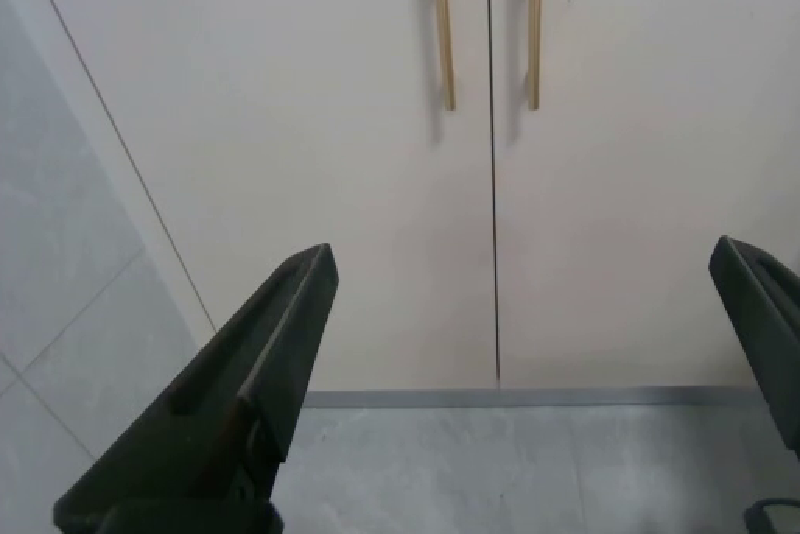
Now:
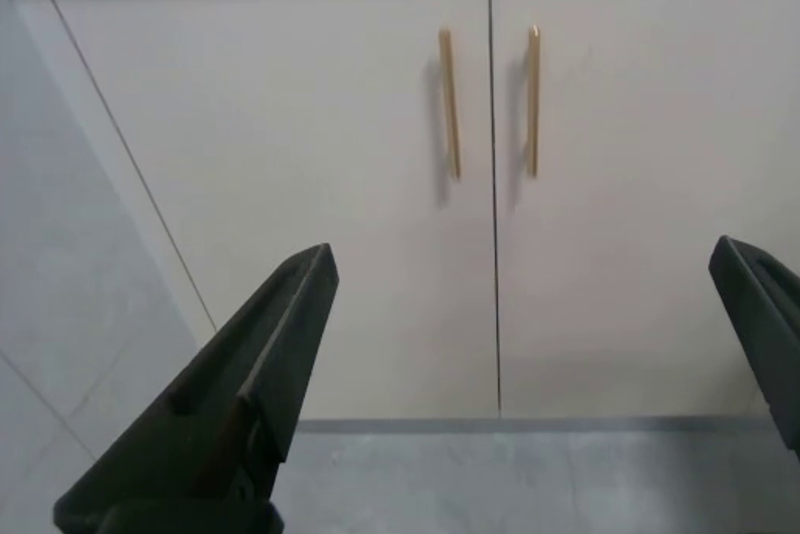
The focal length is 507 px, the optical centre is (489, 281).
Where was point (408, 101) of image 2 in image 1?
[398, 26]
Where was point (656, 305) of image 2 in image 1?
[665, 263]
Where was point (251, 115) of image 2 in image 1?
[227, 43]
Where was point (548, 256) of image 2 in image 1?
[551, 206]
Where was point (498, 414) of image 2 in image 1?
[497, 385]
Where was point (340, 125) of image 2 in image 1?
[324, 54]
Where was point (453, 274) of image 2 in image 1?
[449, 228]
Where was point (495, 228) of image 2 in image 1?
[494, 174]
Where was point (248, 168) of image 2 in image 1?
[226, 106]
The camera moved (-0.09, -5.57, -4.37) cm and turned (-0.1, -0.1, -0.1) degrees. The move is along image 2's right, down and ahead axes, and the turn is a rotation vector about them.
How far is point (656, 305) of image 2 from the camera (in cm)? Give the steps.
Same point in image 1: (665, 263)
Lens distortion: small
With the camera's turn undone = (665, 263) rotated by (0.1, 0.1, 0.1) degrees = (666, 262)
Disparity in y = 262 − 305 = -43 px
Pixels from centre = 262 − 281 = -19 px
Depth = (focal length × move down − pixels from centre × move ahead) ÷ disparity = (507 × (-5.57) − (-19) × (-4.37)) ÷ (-43) = (-2823.99 − 83.03) ÷ (-43) = -2907.02 ÷ (-43) = 67.6 cm
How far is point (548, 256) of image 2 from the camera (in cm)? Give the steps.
Same point in image 1: (551, 206)
Lens distortion: small
With the camera's turn undone = (551, 206) rotated by (0.1, 0.1, 0.1) degrees = (552, 205)
Disparity in y = 205 − 256 = -51 px
Pixels from centre = 205 − 281 = -76 px
Depth = (focal length × move down − pixels from centre × move ahead) ÷ disparity = (507 × (-5.57) − (-76) × (-4.37)) ÷ (-51) = (-2823.99 − 332.12) ÷ (-51) = -3156.11 ÷ (-51) = 61.9 cm
